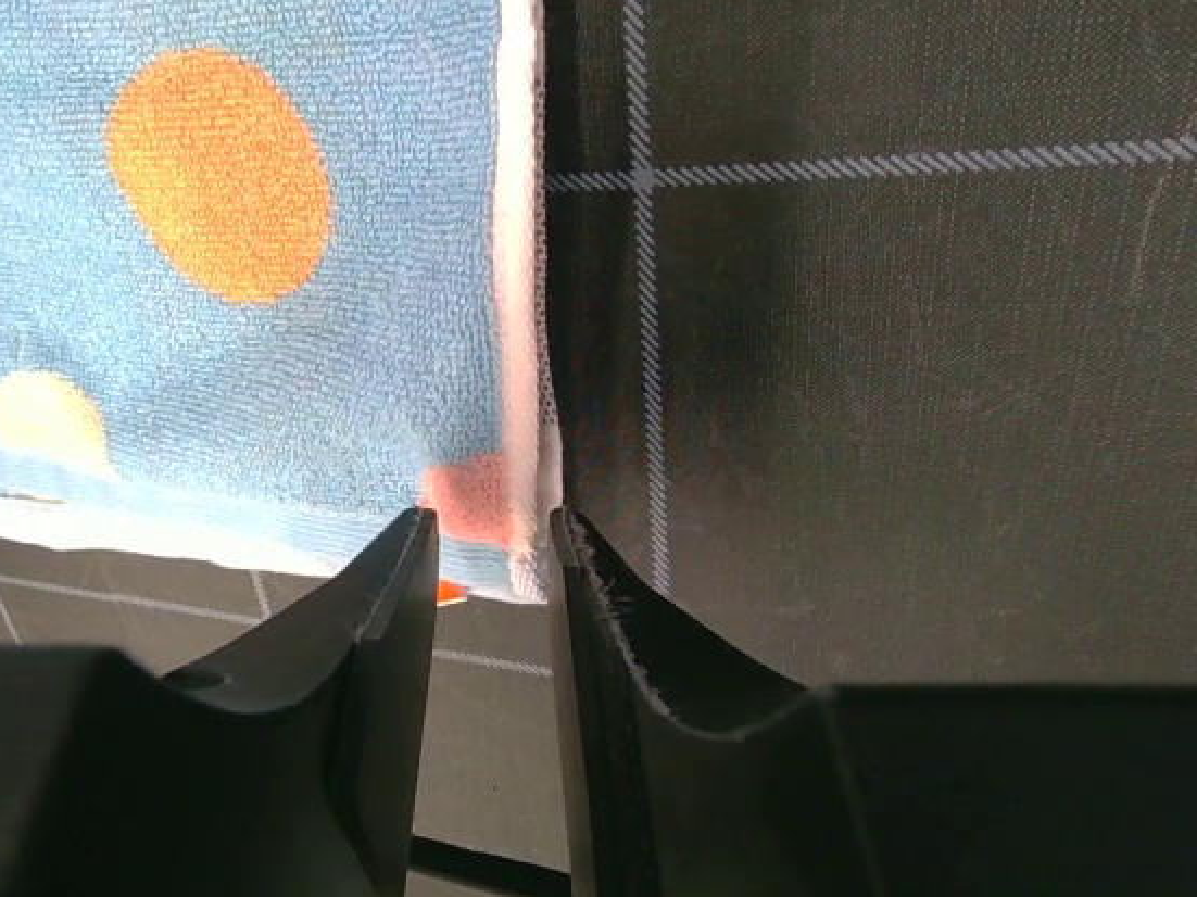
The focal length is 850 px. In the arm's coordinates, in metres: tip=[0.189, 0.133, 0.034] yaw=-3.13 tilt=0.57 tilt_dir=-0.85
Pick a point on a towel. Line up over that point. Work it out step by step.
Towel: at (177, 268)
Going straight down, the gripper lands at: (518, 494)
Offset right in the picture ≈ -0.074 m
Offset up in the picture ≈ 0.036 m
Picture right, in the arm's axes = (cos(yaw), sin(yaw)) = (cos(-3.13), sin(-3.13)) = (-1.000, -0.012)
Picture up, in the arm's axes = (-sin(yaw), cos(yaw)) = (0.012, -1.000)
Move = offset right × picture right + offset up × picture up = -0.074 × (-1.000, -0.012) + 0.036 × (0.012, -1.000) = (0.074, -0.035) m
Goal = tip + move = (0.189, 0.133) + (0.074, -0.035) = (0.263, 0.098) m
Distance to move = √(0.074² + (-0.035)²) = 0.082 m
Already lined up (within 0.02 m)? 0.082 ≥ 0.02, so no
